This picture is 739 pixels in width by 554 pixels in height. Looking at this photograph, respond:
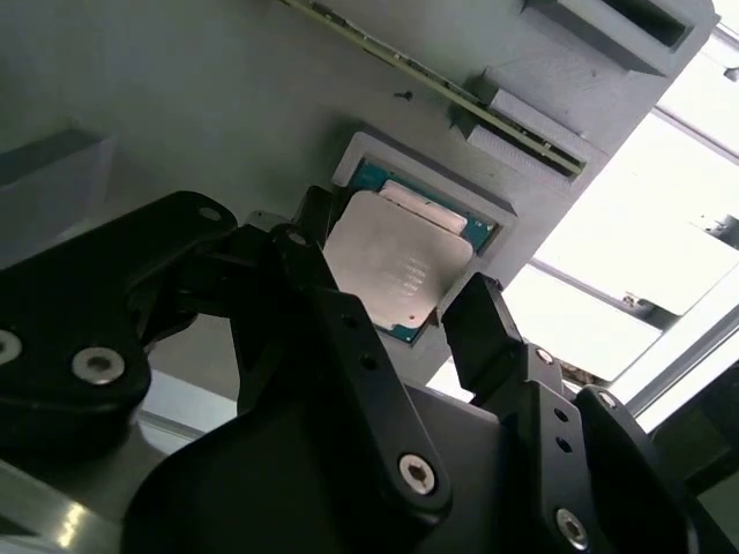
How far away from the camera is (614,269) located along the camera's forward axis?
170mm

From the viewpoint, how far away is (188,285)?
0.321 feet

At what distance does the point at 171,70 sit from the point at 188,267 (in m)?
0.074

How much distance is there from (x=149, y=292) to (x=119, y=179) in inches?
3.60

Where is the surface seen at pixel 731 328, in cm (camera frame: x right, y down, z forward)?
(14.5, 2.2, 18.0)

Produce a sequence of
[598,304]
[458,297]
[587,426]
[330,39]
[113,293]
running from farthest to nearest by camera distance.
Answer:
1. [598,304]
2. [458,297]
3. [330,39]
4. [587,426]
5. [113,293]

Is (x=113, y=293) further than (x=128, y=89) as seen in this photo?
No

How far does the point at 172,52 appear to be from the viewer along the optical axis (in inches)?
5.23

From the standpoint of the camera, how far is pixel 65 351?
0.197ft

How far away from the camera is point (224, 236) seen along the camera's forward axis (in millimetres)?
103

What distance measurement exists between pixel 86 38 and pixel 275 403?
0.413ft

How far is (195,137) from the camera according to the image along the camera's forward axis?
0.145 metres

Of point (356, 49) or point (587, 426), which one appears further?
point (356, 49)

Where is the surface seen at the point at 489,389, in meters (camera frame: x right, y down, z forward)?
(0.032, 0.030, 0.119)

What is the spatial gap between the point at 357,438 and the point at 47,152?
123mm

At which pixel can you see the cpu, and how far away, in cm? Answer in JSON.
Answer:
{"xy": [397, 271], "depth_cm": 14.9}

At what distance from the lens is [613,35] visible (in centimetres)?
10.5

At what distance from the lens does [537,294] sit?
0.177m
